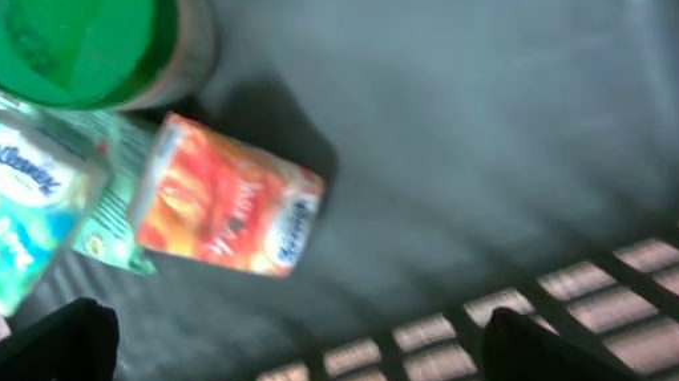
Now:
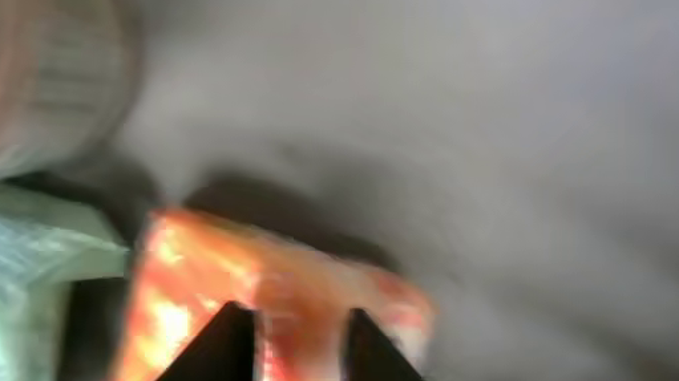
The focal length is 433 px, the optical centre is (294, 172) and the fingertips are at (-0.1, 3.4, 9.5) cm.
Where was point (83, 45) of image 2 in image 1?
[201, 43]
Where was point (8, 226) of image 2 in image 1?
[146, 133]
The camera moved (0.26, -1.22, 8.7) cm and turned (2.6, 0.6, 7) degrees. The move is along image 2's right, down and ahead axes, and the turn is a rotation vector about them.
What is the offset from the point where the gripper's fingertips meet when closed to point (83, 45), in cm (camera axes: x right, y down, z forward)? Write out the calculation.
In image 1: (201, 43)
Lens distortion: small
With the camera's turn undone = (201, 43) rotated by (-2.6, -0.6, -7) degrees = (184, 76)
Parallax in x = 184 - 83 = 101 px
Pixels from centre = 184 - 294 = -110 px
Depth = (focal length · move right - pixels from centre · move ahead) / parallax = (433 · 0.26 - (-110) · 8.7) / 101 = (112.58 - (-957)) / 101 = 1069.58 / 101 = 10.6 cm
Right of the camera = (x - centre x) · depth / focal length = (83 - 294) · 10.6 / 433 = -5.2 cm
Down from the camera = (y - centre y) · depth / focal length = (45 - 172) · 10.6 / 433 = -3.1 cm
From the fingertips = (right, down, depth) - fingertips = (-5.2, -3.1, 10.6) - (-0.1, 3.4, 9.5) = (-5.1, -6.5, 1.1) cm
Is that point where the fingertips would close? no
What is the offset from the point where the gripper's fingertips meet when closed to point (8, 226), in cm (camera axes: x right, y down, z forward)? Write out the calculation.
In image 1: (146, 133)
Lens distortion: small
With the camera's turn undone = (146, 133) rotated by (-2.6, -0.6, -7) degrees = (139, 171)
Parallax in x = 139 - 8 = 131 px
Pixels from centre = 139 - 294 = -155 px
Depth = (focal length · move right - pixels from centre · move ahead) / parallax = (433 · 0.26 - (-155) · 8.7) / 131 = (112.58 - (-1348.5)) / 131 = 1461.08 / 131 = 11.2 cm
Right of the camera = (x - centre x) · depth / focal length = (8 - 294) · 11.2 / 433 = -7.4 cm
Down from the camera = (y - centre y) · depth / focal length = (226 - 172) · 11.2 / 433 = 1.4 cm
From the fingertips = (right, down, depth) - fingertips = (-7.4, 1.4, 11.2) - (-0.1, 3.4, 9.5) = (-7.3, -2.0, 1.7) cm
Is that point where the fingertips would close? no
